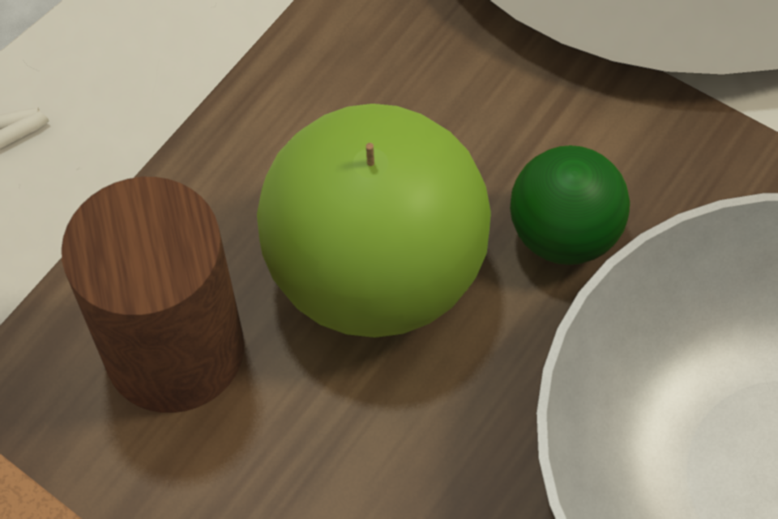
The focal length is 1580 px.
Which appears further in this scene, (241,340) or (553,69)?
(553,69)

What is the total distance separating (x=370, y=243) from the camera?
0.510m

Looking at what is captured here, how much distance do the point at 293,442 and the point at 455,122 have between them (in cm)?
14.5

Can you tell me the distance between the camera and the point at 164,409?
1.816ft

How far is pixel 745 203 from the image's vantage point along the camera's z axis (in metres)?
0.542

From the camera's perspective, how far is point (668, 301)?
551 millimetres

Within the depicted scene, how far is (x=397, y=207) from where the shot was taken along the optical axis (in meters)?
0.511

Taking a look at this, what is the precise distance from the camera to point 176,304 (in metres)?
0.491

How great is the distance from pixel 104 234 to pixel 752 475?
0.757 ft

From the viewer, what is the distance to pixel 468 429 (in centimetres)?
55.0

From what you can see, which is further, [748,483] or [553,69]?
[553,69]

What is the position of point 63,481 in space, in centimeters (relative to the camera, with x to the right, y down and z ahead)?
(-11.2, 7.6, 54.4)

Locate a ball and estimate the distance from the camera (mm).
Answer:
[570,205], 547 mm

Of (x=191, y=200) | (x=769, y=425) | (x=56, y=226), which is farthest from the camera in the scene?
(x=56, y=226)

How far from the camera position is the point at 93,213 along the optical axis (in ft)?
1.664

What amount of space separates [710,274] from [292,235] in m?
0.148

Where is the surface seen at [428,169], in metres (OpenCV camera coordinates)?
(0.013, -0.029, 0.518)

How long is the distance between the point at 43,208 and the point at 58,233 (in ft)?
0.044
